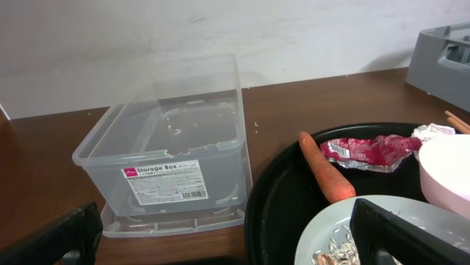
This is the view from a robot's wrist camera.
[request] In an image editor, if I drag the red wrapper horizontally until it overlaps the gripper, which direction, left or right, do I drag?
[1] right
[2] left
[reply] [2]
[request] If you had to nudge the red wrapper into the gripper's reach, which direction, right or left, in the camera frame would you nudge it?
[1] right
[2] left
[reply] [2]
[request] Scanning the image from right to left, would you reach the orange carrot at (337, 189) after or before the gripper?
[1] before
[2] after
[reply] [1]
